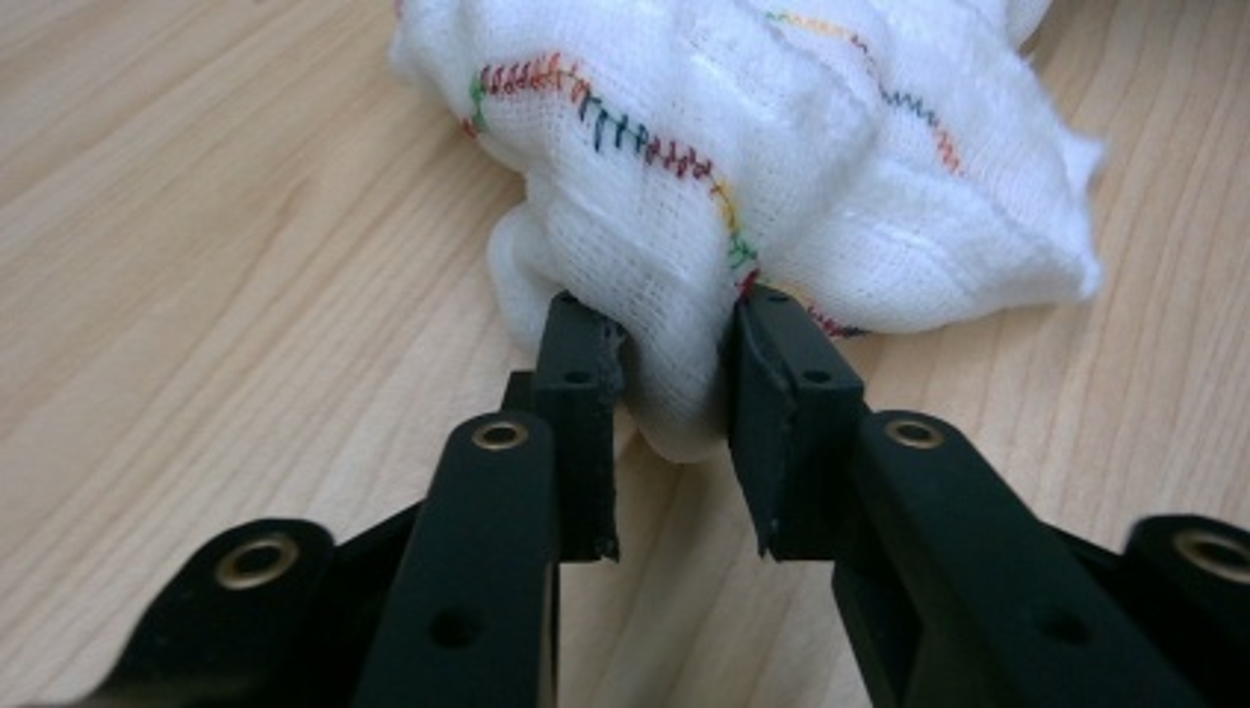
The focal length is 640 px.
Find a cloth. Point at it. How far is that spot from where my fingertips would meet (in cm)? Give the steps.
Where the fingertips would meet: at (682, 365), depth ≈ 11.2 cm
Cloth: at (818, 148), depth ≈ 9.5 cm
Ahead = object depth - fingertip depth = 9.5 - 11.2 = -1.7 cm
Right of the fingertips ≈ 1.9 cm
Down from the fingertips ≈ -3.2 cm
Distance = √(ahead² + right² + down²) = √((-1.7)² + 1.9² + (-3.2)²) = 4.1 cm
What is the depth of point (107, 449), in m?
0.122
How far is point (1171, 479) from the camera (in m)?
0.114
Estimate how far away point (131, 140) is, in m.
0.159
